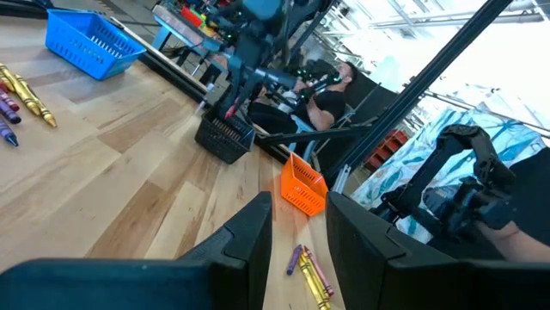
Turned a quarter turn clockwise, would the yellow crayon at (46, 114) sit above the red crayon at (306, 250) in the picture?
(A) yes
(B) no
(A)
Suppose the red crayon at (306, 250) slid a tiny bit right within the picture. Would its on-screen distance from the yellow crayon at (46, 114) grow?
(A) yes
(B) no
(A)
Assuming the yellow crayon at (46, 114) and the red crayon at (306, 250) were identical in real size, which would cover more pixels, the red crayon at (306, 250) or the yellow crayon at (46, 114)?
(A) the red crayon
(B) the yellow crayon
(B)
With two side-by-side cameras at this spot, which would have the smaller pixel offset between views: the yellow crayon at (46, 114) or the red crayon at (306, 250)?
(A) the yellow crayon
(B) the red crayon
(B)
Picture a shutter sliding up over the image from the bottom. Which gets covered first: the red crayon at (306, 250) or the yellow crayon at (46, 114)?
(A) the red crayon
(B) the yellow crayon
(A)
